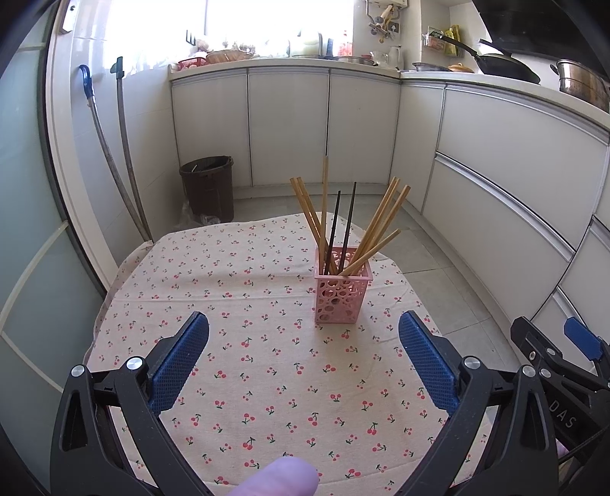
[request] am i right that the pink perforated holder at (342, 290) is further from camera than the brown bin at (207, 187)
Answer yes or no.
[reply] no
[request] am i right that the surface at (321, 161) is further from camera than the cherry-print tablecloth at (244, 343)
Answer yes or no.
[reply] yes
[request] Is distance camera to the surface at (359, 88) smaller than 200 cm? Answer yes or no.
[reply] yes
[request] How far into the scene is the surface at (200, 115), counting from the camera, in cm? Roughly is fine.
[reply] 96
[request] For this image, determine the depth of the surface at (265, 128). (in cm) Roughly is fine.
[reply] 106
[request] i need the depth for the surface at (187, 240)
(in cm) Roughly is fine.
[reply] 53
